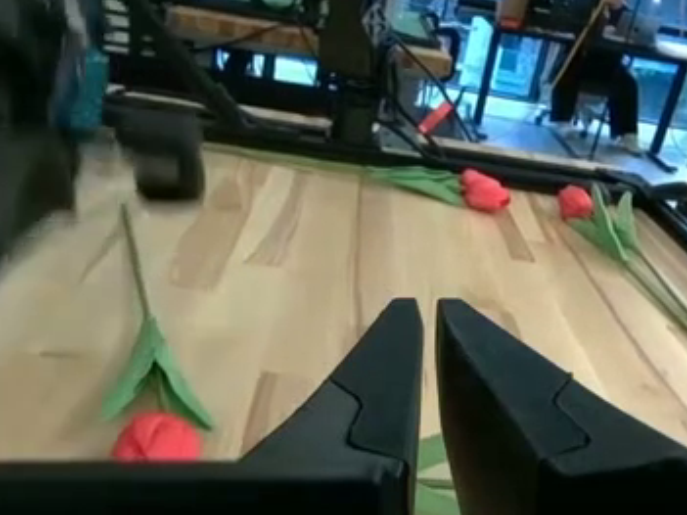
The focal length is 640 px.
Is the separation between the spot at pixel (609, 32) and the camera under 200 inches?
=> yes
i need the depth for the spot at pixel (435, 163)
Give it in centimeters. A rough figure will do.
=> The spot at pixel (435, 163) sits about 75 centimeters away.
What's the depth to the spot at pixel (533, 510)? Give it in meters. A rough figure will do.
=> Estimated at 0.06 meters.
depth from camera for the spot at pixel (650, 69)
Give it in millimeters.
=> The camera is 3714 millimeters from the spot at pixel (650, 69).
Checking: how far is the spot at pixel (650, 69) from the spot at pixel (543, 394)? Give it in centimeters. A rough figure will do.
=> approx 425 centimeters
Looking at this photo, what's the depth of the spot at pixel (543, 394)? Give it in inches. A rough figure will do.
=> Around 3 inches.
